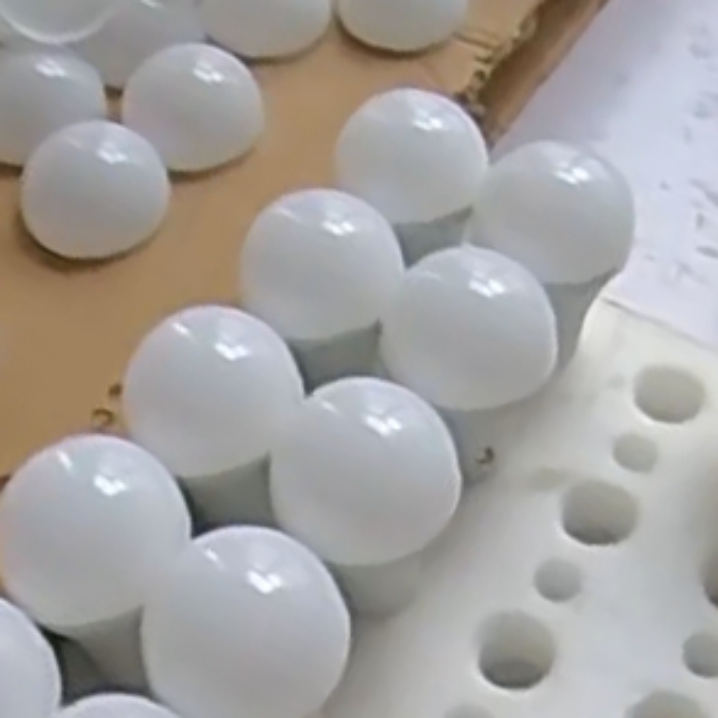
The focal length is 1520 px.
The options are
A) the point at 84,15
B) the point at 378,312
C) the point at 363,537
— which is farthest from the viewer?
the point at 84,15

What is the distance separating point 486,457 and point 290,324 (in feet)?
0.317

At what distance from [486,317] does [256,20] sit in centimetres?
27.8

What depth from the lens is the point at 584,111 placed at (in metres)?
0.876

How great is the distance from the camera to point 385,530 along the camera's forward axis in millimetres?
532

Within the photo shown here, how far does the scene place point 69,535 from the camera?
20.71 inches

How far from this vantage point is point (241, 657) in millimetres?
494

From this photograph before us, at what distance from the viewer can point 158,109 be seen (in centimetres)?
70.5

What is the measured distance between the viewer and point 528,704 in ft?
1.883

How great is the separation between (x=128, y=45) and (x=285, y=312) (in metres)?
0.222

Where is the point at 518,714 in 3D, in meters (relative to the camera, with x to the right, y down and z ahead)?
(0.058, 0.127, 0.570)

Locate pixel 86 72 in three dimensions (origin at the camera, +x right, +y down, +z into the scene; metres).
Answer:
(-0.133, -0.139, 0.730)

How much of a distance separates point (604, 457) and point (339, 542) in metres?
0.153

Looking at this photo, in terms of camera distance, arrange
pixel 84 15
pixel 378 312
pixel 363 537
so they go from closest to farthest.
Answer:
pixel 363 537 < pixel 378 312 < pixel 84 15

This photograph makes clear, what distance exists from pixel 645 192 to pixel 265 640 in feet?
1.417

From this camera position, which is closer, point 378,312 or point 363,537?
point 363,537

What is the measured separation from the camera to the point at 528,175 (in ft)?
2.049

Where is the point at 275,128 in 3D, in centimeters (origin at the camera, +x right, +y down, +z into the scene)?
(-4.0, -11.0, 71.6)

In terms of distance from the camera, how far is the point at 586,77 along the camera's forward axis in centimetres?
90.5

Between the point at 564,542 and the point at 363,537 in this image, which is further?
the point at 564,542

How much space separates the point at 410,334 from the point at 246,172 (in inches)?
6.93

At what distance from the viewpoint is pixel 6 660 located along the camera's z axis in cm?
49.6
